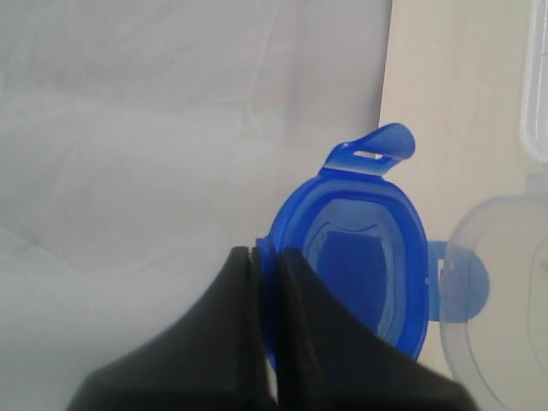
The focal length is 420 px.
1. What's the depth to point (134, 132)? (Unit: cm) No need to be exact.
about 49 centimetres
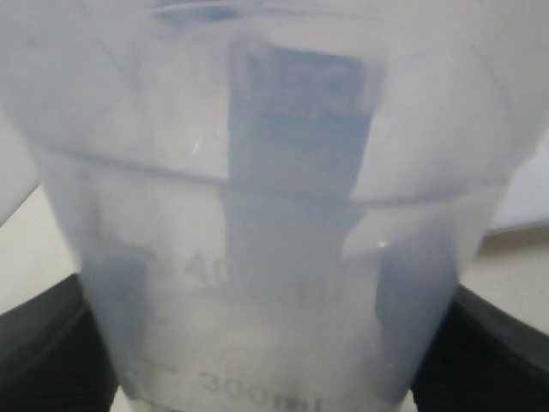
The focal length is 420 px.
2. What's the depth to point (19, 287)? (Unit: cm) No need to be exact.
about 32 centimetres
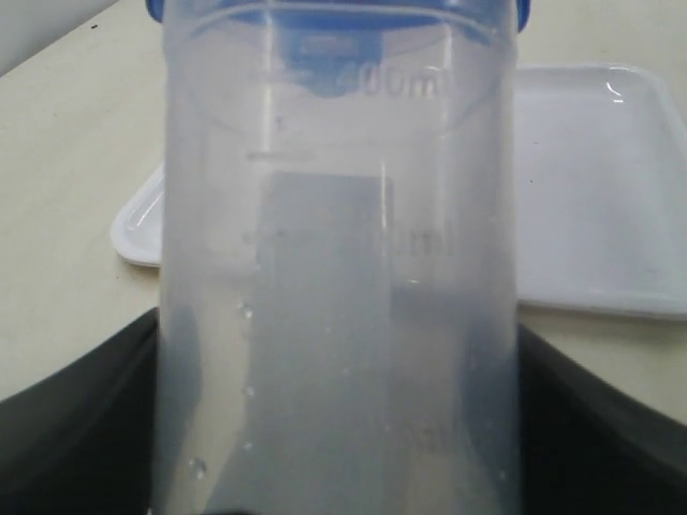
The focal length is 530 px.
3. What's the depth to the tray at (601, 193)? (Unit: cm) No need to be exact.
about 24 centimetres
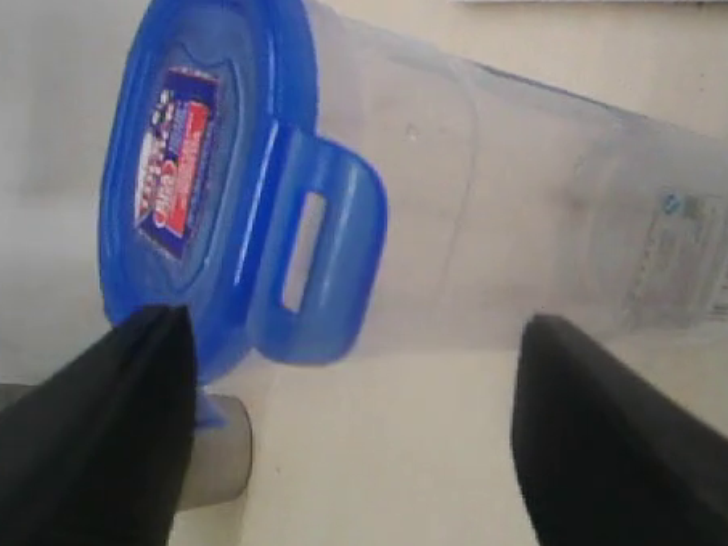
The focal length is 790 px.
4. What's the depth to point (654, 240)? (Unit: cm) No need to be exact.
about 19 centimetres
